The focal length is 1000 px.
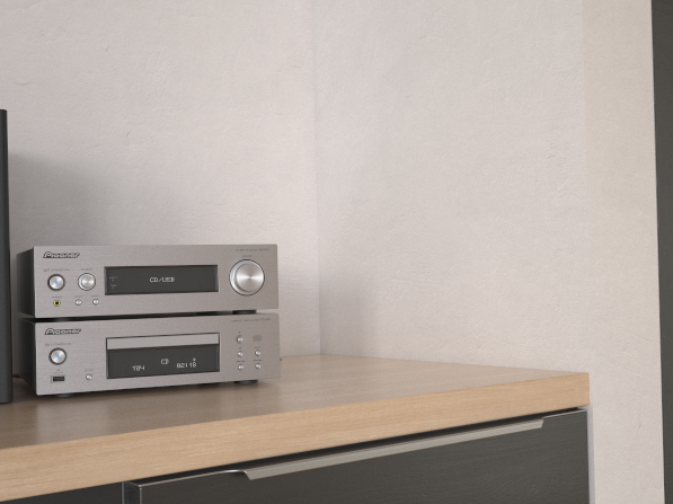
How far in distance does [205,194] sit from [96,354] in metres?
0.49

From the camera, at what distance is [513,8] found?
1373 mm

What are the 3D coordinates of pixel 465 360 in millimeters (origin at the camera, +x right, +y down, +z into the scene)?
(188, 159, 1453)

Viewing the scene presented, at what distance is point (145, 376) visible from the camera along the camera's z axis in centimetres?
120

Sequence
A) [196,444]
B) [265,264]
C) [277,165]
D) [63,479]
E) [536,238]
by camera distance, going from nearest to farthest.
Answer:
[63,479] < [196,444] < [265,264] < [536,238] < [277,165]

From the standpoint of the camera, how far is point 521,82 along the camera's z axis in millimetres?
1361

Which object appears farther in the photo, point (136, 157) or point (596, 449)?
point (136, 157)

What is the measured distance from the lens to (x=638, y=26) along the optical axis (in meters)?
1.34

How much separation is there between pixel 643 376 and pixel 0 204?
2.74ft

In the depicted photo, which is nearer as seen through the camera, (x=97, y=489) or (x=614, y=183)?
(x=97, y=489)

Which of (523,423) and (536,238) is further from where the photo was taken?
(536,238)

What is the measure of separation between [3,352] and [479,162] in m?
0.68

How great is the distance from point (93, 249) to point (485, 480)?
527 millimetres

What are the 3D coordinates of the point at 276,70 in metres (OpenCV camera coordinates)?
(-0.10, -0.31, 1.71)

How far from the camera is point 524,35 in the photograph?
1356mm

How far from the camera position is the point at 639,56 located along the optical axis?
1.35 m

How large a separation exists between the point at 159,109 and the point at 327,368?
0.48m

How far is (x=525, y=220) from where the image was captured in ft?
4.45

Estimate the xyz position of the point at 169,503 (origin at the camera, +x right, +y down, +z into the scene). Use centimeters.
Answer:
(-15, 23, 91)

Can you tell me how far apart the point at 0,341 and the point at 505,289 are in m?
0.65

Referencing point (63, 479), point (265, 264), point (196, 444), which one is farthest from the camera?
point (265, 264)

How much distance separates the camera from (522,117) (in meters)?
1.36

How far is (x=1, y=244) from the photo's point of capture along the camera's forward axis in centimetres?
114
